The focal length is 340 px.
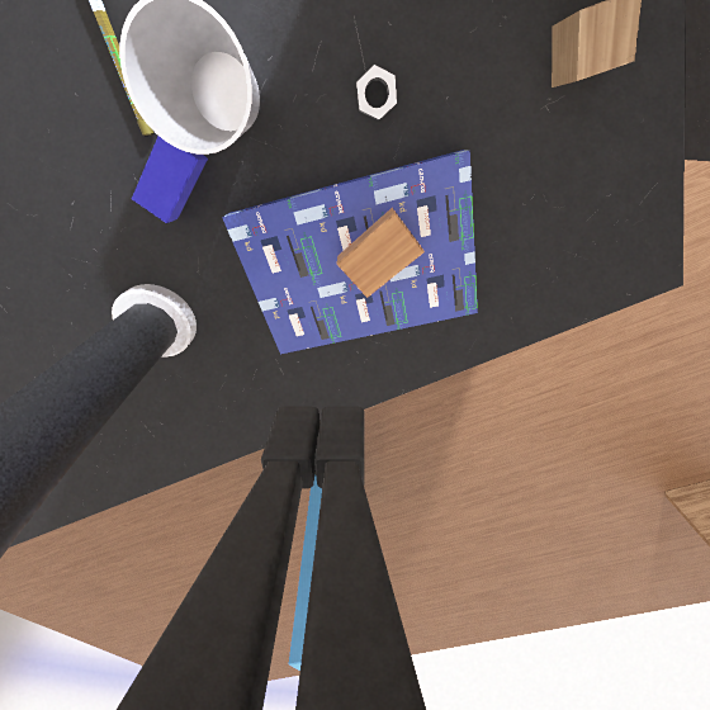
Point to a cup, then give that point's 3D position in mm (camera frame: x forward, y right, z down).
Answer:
[188, 74], at (283, -140, -236)

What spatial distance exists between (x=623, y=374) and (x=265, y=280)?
1893 mm

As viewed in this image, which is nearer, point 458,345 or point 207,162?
point 207,162

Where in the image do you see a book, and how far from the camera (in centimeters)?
[330, 222], 33.4 centimeters

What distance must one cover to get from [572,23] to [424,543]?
2.745 metres

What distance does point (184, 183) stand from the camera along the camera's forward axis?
0.311m

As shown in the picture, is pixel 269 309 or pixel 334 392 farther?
pixel 334 392

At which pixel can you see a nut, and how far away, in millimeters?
(391, 90), 283 millimeters

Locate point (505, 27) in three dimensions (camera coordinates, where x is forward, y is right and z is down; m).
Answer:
(0.274, 0.123, -0.267)

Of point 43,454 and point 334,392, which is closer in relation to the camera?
point 43,454

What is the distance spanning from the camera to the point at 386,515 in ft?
7.400

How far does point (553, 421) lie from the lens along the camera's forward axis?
1796 mm

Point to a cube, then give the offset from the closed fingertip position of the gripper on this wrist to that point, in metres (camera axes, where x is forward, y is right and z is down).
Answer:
(595, 41), offset (0.169, 0.185, -0.247)

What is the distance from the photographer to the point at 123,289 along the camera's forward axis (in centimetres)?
39.5

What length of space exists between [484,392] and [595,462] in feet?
3.019

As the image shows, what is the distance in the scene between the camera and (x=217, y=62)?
11.13 inches

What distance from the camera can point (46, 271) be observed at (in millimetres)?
384

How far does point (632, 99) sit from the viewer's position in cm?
30.0

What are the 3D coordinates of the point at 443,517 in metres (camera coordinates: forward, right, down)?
(2.272, 0.596, 1.102)

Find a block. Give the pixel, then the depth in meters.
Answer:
(379, 254), 0.320 meters

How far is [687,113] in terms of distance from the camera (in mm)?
595

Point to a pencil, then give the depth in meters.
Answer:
(114, 55), 0.276 meters

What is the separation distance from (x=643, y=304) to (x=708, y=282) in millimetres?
241
